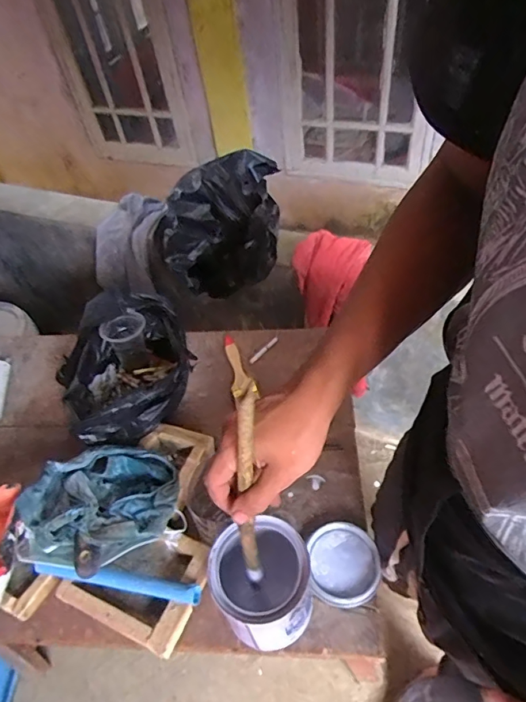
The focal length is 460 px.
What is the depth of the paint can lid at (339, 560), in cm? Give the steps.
Edges: (343, 522), (343, 608)
Real size ≈ 10.9 cm
Size in the image = 608 - 522 = 86 px
Distance = focal length * real size / size in the image = 460 * 10.9 / 86 = 58.3 cm
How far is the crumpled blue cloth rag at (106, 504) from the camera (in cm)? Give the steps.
Edges: (15, 508), (176, 508)
Real size ≈ 20.7 cm
Size in the image = 176 - 15 = 161 px
Distance = focal length * real size / size in the image = 460 * 20.7 / 161 = 59.1 cm
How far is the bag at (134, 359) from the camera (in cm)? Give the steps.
Edges: (125, 291), (125, 445)
Real size ≈ 24.0 cm
Size in the image = 445 - 291 = 154 px
Distance = focal length * real size / size in the image = 460 * 24.0 / 154 = 71.7 cm
